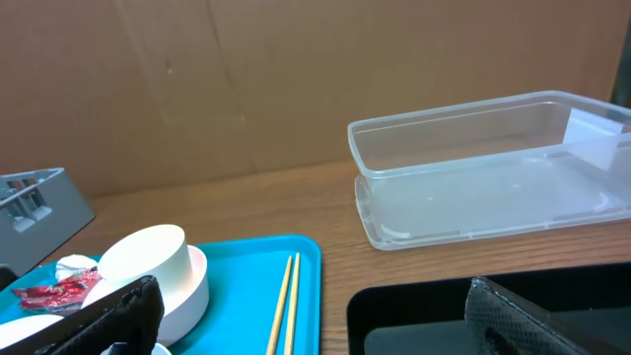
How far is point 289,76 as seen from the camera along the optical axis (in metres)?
0.569

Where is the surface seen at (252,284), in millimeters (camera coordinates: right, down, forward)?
(-69, 124, 366)

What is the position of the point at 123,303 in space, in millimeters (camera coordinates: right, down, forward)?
(-46, 31, 77)

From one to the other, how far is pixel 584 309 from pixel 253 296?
1.002 ft

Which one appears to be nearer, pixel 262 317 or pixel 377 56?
pixel 262 317

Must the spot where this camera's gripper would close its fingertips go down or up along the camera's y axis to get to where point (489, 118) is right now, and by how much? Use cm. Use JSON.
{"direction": "up", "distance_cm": 12.2}

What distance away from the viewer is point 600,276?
0.254m

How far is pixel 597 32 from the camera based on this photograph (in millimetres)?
531

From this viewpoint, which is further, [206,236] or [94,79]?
[94,79]

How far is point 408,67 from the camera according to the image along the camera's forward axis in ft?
1.838

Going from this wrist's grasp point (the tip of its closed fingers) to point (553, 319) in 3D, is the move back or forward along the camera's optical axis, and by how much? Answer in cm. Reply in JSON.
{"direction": "back", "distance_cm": 2.8}

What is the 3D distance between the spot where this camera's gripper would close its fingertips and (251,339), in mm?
243

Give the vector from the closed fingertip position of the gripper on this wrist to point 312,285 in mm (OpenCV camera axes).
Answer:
(0, 82, 246)

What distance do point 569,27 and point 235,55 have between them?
564 mm

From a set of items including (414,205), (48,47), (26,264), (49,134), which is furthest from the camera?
(49,134)

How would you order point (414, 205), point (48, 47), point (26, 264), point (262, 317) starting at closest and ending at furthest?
point (262, 317), point (414, 205), point (26, 264), point (48, 47)

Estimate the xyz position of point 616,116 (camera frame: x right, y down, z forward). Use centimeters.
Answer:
(36.1, -7.1, 37.7)

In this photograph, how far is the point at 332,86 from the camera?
1.893 feet

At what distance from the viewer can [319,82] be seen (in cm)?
57.3

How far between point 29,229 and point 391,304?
548 mm

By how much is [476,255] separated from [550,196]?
0.109m

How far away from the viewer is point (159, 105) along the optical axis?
23.40 inches

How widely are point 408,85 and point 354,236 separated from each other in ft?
1.020

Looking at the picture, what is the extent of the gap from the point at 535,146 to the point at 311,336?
45.4 centimetres

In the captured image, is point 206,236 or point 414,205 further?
point 206,236

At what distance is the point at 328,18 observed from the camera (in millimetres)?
525

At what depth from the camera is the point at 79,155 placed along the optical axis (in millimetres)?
646
